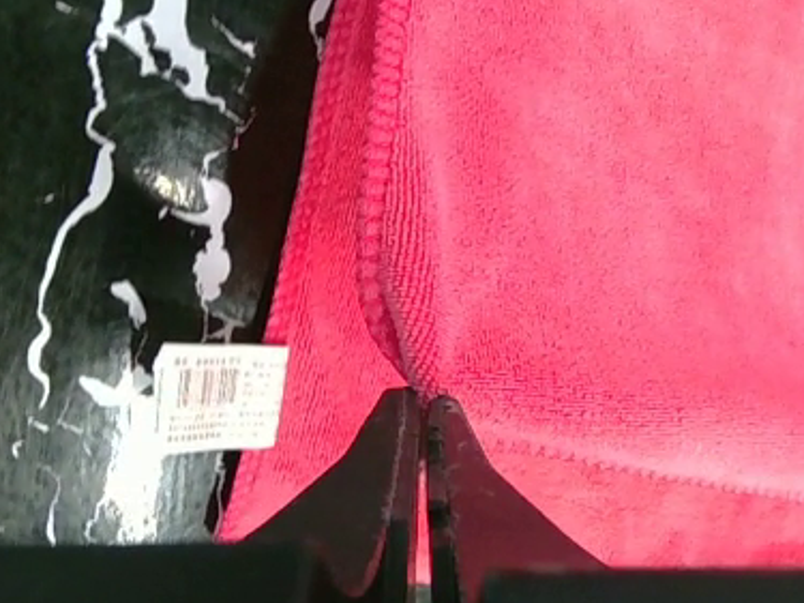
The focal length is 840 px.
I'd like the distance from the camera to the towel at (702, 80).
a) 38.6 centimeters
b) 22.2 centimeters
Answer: b)
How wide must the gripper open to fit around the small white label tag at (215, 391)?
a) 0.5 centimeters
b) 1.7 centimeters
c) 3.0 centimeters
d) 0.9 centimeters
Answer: c)
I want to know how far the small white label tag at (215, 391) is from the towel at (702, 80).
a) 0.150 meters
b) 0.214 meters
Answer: a)
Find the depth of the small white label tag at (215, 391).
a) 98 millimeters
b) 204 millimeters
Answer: b)
